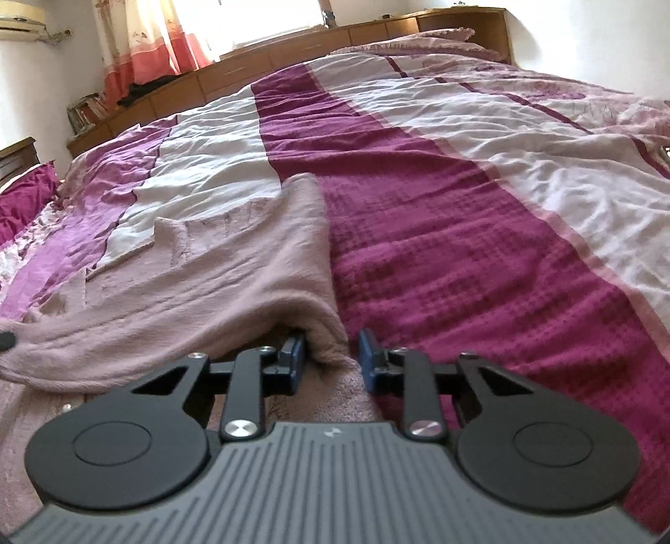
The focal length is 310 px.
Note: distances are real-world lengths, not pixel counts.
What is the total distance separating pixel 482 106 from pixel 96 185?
96.2cm

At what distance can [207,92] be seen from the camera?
1.859m

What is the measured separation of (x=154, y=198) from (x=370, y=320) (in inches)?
18.21

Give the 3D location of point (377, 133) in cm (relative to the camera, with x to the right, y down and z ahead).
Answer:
(5.8, -17.1, 39.5)

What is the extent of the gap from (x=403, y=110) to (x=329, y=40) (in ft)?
6.695

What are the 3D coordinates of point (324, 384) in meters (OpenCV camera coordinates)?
(-0.005, 0.054, 0.129)

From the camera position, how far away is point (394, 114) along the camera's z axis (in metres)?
0.448

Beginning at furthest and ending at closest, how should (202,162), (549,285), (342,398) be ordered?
(202,162) → (549,285) → (342,398)

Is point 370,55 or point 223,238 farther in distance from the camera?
point 370,55

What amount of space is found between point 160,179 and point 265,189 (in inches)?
13.46

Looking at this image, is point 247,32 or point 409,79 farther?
point 247,32

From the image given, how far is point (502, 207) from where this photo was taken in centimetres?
20.9

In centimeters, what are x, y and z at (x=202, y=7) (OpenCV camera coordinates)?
(-110.1, -210.1, 176.6)

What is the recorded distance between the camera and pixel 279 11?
2.077m

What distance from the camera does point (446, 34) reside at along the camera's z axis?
32.26 inches

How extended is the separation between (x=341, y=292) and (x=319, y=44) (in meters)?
2.370

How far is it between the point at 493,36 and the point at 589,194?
7.014 feet

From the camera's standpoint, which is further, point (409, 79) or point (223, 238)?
point (409, 79)

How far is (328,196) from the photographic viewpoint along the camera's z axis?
288mm

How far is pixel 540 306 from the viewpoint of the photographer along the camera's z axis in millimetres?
140

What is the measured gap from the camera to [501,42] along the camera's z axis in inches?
57.89

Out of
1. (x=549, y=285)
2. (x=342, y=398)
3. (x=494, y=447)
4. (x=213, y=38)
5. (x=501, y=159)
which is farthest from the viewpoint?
(x=213, y=38)

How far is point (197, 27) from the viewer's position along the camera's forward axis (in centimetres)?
177.8
